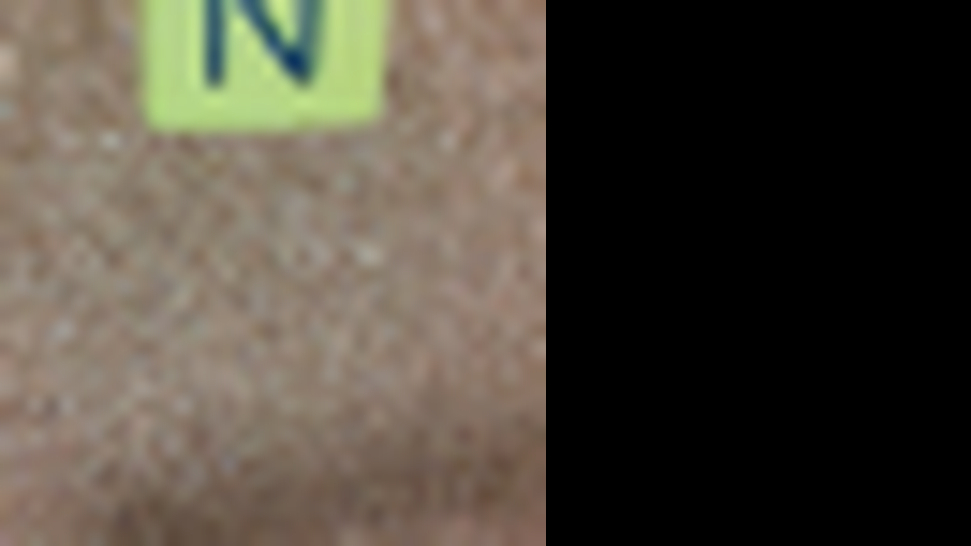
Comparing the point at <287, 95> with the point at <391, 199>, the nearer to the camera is the point at <287, 95>.
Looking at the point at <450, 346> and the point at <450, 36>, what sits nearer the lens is the point at <450, 36>.
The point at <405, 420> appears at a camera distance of 31.6 cm.
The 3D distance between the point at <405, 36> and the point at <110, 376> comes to 9.2 cm.
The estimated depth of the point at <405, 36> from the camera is 25.3 cm.
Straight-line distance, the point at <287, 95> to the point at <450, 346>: 9.9 cm.
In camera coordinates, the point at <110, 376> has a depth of 30.0 cm.
